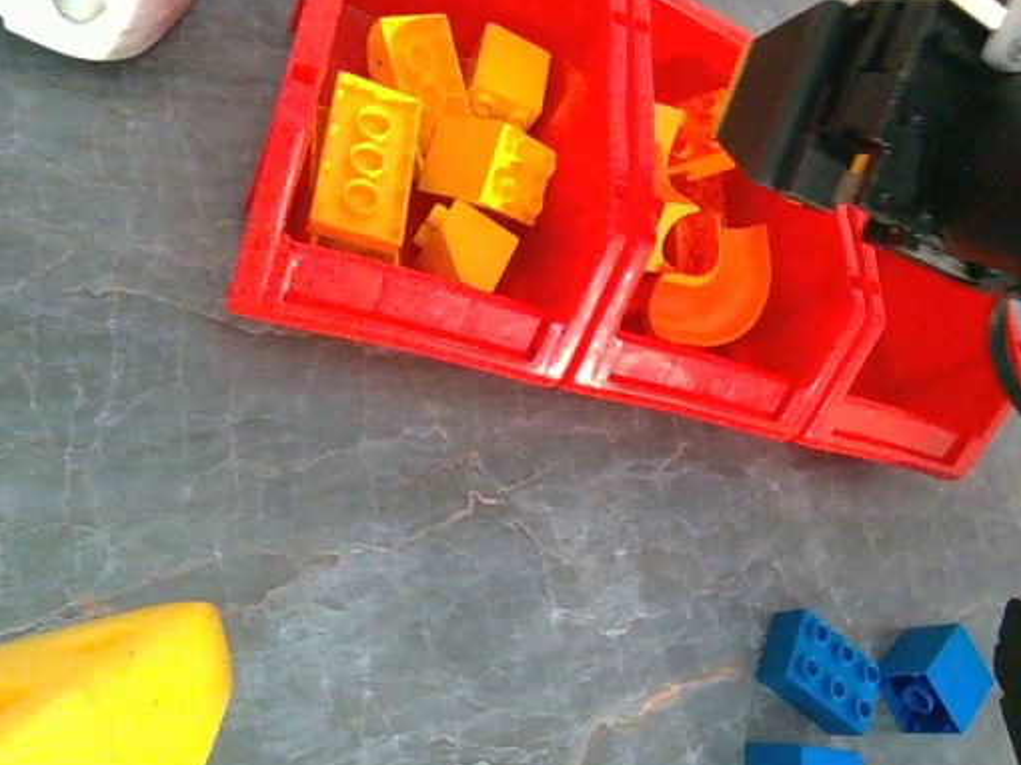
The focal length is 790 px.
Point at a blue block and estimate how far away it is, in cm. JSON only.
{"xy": [809, 661], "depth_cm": 32.6}
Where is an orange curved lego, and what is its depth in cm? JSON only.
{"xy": [715, 307], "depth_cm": 35.3}
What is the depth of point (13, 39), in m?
0.268
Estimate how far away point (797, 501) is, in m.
0.384
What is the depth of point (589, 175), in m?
0.298
